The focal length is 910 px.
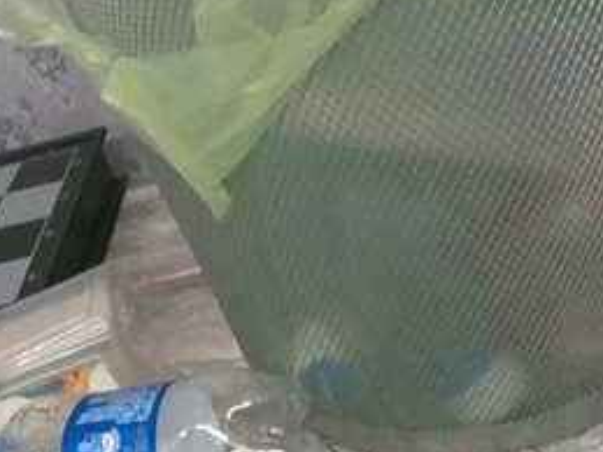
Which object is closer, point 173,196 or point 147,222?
point 173,196

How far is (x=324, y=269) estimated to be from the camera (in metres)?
0.307

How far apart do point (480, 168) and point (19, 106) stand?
0.435m

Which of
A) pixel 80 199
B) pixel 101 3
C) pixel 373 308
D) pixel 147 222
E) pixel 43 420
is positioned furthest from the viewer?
pixel 147 222

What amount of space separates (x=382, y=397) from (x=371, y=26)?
161 millimetres

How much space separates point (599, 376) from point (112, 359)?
194 mm

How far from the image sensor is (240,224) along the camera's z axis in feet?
1.006

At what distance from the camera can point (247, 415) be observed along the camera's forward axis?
32.5cm

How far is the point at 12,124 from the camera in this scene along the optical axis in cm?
63.1

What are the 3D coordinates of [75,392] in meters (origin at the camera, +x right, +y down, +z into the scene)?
(-0.096, 0.070, 0.381)

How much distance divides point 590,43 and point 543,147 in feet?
0.110

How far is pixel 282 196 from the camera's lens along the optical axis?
11.28 inches

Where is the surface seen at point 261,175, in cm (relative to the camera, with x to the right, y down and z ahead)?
(-1.3, -1.6, 28.1)

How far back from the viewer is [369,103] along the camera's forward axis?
0.837ft

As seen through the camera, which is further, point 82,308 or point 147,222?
point 147,222

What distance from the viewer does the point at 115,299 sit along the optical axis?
40.6 cm

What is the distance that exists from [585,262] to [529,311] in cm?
2.5

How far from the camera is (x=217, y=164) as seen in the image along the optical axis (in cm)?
27.6

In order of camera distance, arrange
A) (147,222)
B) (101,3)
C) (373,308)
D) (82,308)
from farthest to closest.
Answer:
(147,222), (82,308), (373,308), (101,3)

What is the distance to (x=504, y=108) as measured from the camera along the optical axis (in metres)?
0.261

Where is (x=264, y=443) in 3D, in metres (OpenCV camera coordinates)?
(-0.014, 0.077, 0.323)

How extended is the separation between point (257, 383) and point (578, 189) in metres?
0.133

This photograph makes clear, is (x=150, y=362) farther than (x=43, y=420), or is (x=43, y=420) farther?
(x=150, y=362)
